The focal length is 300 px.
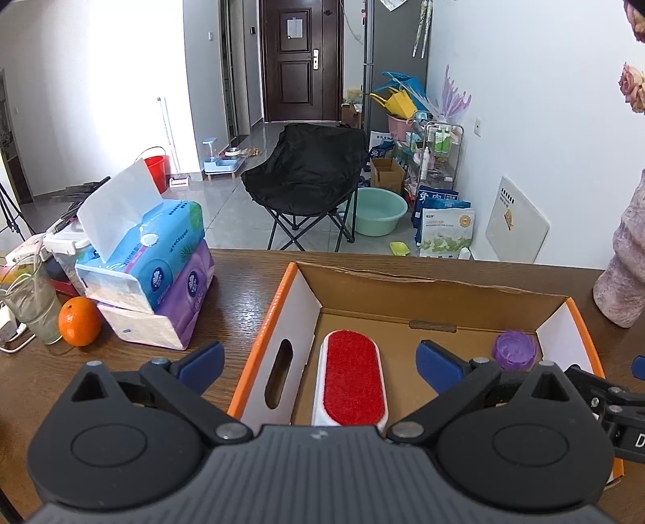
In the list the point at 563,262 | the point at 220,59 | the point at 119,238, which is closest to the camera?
the point at 119,238

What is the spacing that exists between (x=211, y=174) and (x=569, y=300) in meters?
2.698

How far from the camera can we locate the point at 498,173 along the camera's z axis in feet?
3.927

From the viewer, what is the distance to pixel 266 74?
12.086 feet

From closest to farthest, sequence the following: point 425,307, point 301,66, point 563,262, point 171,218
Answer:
1. point 171,218
2. point 425,307
3. point 563,262
4. point 301,66

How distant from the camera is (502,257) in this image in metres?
1.164

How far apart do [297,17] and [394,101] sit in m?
2.549

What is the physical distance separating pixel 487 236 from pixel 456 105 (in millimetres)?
941

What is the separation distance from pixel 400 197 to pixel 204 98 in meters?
1.974

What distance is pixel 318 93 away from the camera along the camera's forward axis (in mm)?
3863

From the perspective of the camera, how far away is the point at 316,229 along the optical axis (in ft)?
5.881

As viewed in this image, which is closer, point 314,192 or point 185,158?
point 314,192

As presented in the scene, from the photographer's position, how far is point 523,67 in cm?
83.5

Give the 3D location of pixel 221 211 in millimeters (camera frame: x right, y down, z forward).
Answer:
(-713, -410, 2056)

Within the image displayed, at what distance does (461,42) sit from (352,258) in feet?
6.273

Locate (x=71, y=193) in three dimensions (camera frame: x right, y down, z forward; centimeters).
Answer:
(-30.5, -9.2, 26.6)

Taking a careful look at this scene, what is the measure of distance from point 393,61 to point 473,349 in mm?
2698

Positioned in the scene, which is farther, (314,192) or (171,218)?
(314,192)

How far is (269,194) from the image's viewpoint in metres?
1.348

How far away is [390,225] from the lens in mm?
1716

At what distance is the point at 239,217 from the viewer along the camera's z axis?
6.527 feet

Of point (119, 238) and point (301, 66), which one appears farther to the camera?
point (301, 66)

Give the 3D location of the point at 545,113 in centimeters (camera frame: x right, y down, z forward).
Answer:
(83.1, -57.7, 77.0)
